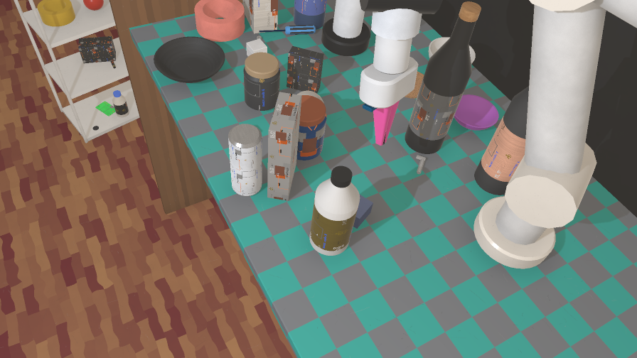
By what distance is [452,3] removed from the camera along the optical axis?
141.3 cm

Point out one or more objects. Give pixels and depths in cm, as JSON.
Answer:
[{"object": "box", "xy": [283, 145], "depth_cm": 78.3}, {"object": "can", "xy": [245, 159], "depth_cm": 81.1}, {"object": "jar", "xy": [261, 81], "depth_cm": 96.4}]

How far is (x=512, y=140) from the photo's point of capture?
84.2 cm

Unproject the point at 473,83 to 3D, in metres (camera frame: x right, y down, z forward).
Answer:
(0.351, -0.216, 1.144)

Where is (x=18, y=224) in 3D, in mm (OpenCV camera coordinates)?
(-1086, 166, 1837)

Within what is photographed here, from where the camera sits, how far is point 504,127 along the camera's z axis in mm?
848

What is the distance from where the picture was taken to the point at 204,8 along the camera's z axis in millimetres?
1166

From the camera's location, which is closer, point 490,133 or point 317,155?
point 317,155

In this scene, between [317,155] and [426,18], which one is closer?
[317,155]

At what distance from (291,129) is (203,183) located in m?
1.199

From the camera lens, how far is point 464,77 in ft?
2.795

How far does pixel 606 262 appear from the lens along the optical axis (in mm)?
871

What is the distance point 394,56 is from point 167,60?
0.585 m

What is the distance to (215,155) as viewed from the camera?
94.4 centimetres

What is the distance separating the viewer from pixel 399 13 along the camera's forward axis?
64.6 cm

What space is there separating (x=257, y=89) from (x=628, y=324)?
2.463 feet

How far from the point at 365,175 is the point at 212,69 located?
412 millimetres

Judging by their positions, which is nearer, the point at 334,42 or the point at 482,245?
the point at 482,245
